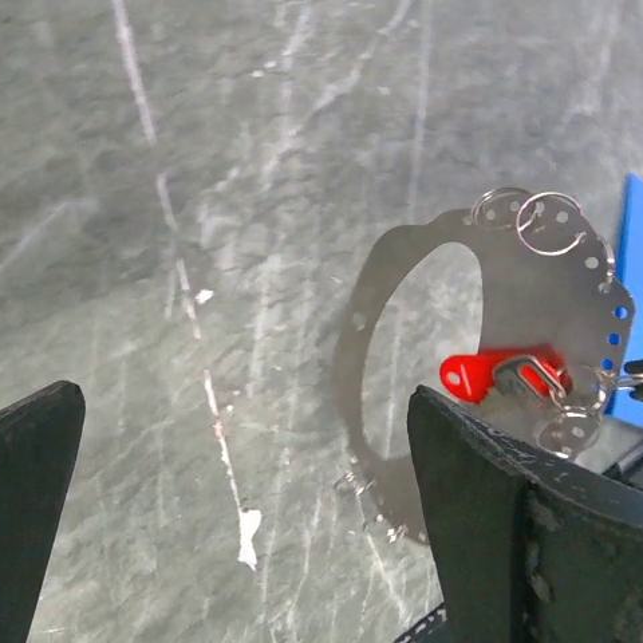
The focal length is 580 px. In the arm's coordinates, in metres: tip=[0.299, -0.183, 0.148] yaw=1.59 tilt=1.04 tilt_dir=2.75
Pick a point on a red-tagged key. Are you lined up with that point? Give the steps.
Red-tagged key: pixel (466, 369)
Where the gripper would land if lowered vertically: (84, 368)
Gap right in the image ≈ 0.119 m
Gap up in the image ≈ 0.003 m
Image right, in the arm's axes = (cos(yaw), sin(yaw)) = (cos(1.59), sin(1.59)) = (-0.019, 1.000)
Image up, in the arm's axes = (-sin(yaw), cos(yaw)) = (-1.000, -0.019)
Move = gap right × image right + gap up × image up = 0.119 × (-0.019, 1.000) + 0.003 × (-1.000, -0.019) = (-0.005, 0.119) m
New position = tip + move = (0.299, -0.183) + (-0.005, 0.119) = (0.294, -0.064) m
Distance to move = √((-0.005)² + 0.119²) = 0.119 m
Lined up (within 0.02 m)? 0.119 ≥ 0.02, so no
